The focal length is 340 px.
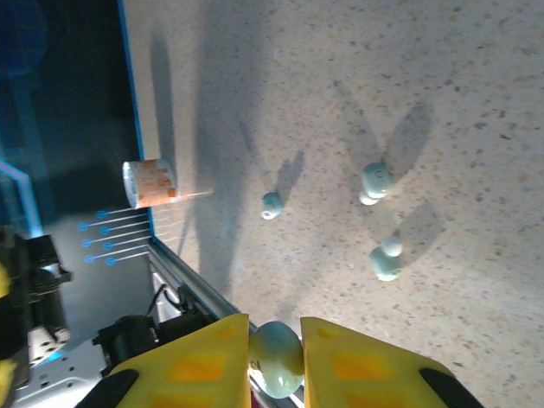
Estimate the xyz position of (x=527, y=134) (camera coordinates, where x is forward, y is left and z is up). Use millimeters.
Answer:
(142, -108, 29)

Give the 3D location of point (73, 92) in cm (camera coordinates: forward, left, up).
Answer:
(64.3, 38.1, 21.4)

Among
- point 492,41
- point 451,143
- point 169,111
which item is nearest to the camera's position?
point 492,41

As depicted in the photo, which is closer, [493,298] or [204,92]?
[493,298]

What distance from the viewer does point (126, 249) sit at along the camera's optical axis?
0.757m

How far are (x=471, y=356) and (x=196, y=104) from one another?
1.218 ft

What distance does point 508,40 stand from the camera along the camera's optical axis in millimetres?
142

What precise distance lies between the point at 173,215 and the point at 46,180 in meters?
0.281

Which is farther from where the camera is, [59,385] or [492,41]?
[59,385]

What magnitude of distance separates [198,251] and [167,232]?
0.150 meters

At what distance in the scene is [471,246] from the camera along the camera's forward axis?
170 millimetres

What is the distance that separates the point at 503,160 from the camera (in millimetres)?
151

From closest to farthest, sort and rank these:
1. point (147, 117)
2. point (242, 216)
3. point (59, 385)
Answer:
point (242, 216)
point (59, 385)
point (147, 117)

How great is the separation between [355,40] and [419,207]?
10.7cm

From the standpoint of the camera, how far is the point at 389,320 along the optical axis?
0.223 meters

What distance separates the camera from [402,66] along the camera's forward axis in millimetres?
183

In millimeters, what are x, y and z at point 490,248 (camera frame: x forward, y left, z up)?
(162, -106, -22)

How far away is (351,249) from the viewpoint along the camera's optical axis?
24.0 centimetres

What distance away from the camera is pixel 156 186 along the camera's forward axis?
0.512 meters

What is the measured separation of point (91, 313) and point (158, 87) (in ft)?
1.720

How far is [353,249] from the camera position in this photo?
0.783 ft

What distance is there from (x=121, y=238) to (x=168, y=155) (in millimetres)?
306

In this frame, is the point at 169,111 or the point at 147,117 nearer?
the point at 169,111
